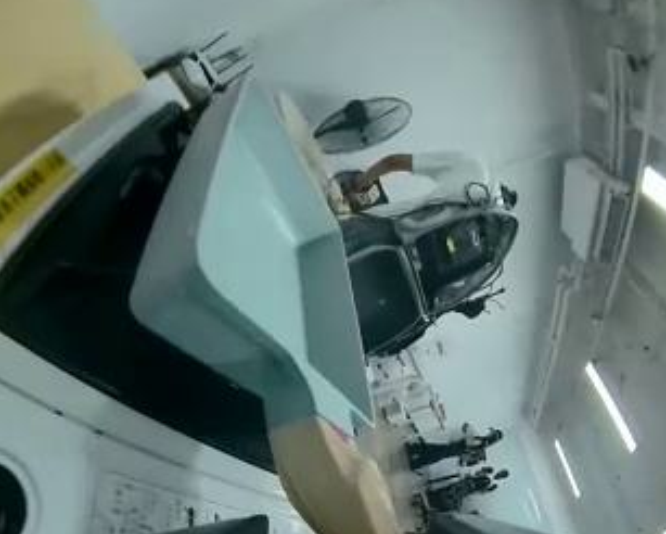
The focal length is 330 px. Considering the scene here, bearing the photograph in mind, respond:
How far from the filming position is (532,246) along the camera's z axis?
362.0cm

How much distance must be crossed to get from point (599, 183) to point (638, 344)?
2.21m

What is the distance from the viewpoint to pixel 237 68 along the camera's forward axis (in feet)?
6.98

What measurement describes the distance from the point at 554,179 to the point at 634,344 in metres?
2.29

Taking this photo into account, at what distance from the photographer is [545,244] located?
11.841 feet

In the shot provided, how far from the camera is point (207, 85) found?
1561 millimetres

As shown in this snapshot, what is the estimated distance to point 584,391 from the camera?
14.154 feet

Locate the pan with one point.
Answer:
(265, 248)

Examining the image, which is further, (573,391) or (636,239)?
(573,391)

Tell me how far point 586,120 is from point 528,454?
17.916 feet

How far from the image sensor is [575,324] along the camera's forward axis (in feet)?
12.36

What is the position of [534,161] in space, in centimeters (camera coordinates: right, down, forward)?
(196.4, -114.3, 304.2)

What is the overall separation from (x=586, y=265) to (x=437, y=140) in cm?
217.4

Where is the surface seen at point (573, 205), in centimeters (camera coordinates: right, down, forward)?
(240.0, -75.6, 296.9)

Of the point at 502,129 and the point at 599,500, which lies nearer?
the point at 502,129

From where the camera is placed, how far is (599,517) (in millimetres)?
3412

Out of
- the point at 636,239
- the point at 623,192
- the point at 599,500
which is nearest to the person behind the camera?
the point at 623,192

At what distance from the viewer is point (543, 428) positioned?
501.5 cm
